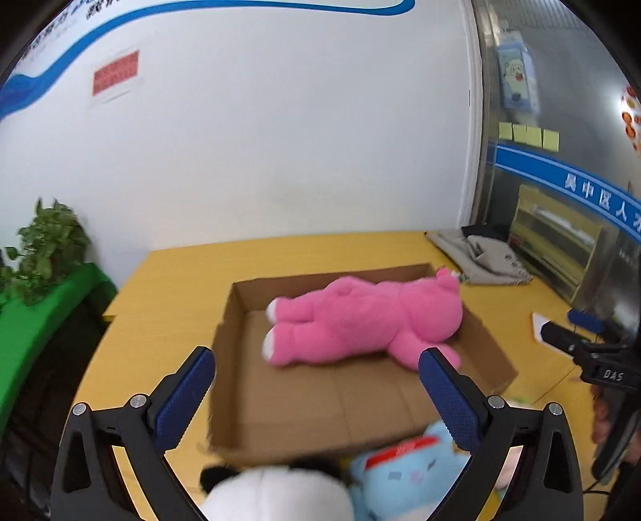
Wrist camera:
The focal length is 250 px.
Input: What's the range from the camera to the pink plush toy at (x=360, y=325)? Answer in a sentence.
Output: Its depth is about 37.2cm.
Input: Has the shallow cardboard box at (x=236, y=361) got more than 98cm of space between it and the camera?
Output: no
Input: How far away from the viewer does point (x=391, y=284) sit? Tell me briefly.
Output: Estimated at 45.9cm.
Input: Depth to the light blue plush at (x=404, y=477), please. Tell me briefly.
Output: Depth: 17.0cm.
Input: I'd like the distance from the camera to point (x=402, y=116). Tell me briefly.
Output: Roughly 71.6cm from the viewpoint.
Input: How far away does point (x=299, y=255) sit from the point where this was shot? Answer in a sentence.
Output: Its depth is about 76.1cm.
Input: Which is nearer to us in this shot, point (x=355, y=358) or point (x=457, y=431)? Answer in a sentence.
Output: Point (x=457, y=431) is nearer.
Input: Tell me the distance from the viewpoint to point (x=300, y=207). Answer in a sentence.
Output: It's 84.7cm away.
